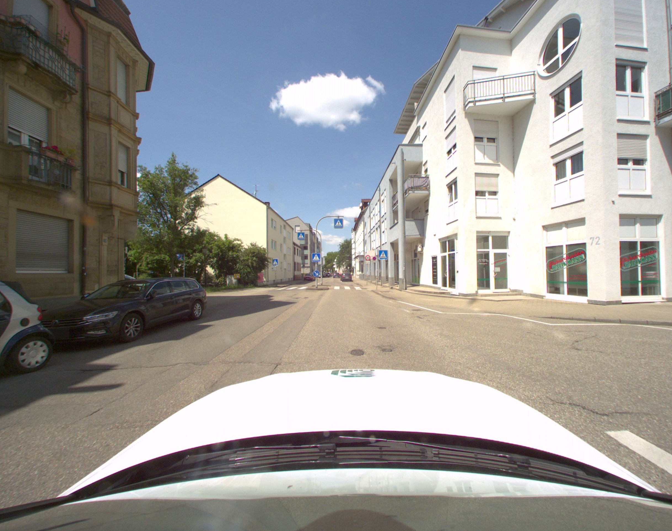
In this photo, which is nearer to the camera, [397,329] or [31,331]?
[31,331]

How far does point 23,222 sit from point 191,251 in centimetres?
2057

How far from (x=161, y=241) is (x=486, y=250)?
73.7 ft

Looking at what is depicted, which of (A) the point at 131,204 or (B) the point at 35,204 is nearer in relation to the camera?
(B) the point at 35,204

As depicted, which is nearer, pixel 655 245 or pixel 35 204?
pixel 35 204

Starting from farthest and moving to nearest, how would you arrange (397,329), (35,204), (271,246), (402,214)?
1. (271,246)
2. (402,214)
3. (35,204)
4. (397,329)

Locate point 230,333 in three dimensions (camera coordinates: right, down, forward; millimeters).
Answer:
(-2680, 1734, 6985)

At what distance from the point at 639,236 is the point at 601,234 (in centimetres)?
167

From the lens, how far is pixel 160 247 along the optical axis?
77.7 ft

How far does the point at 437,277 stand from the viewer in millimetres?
16845

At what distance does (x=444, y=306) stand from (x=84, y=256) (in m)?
14.0

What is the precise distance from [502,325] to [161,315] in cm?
938

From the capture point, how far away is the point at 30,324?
4.62 metres

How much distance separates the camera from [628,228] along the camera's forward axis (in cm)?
958

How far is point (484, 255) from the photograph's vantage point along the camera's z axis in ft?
51.2

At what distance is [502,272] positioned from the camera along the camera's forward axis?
53.1 feet

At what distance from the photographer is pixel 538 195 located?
1221cm

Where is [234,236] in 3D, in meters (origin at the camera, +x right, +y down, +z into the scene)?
(-12.15, -3.47, 32.83)

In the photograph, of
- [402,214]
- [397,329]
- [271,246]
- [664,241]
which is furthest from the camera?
[271,246]

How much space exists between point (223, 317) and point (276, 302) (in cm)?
419

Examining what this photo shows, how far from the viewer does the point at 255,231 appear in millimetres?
32808

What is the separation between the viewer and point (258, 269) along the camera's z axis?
2910cm

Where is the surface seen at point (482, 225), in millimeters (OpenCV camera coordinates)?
(7534, -2017, 13399)
